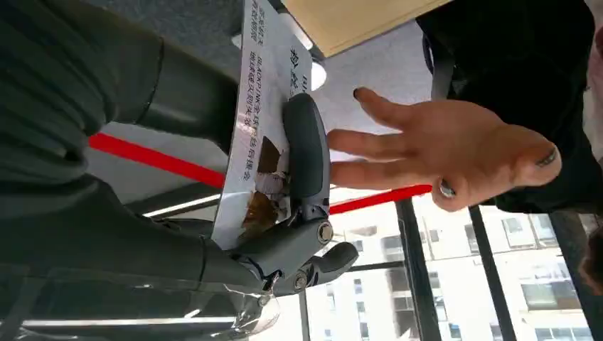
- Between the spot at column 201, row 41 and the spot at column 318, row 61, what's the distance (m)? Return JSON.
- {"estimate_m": 0.64}
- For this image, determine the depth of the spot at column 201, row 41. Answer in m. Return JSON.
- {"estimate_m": 1.54}
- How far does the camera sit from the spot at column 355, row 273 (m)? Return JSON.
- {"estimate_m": 3.43}
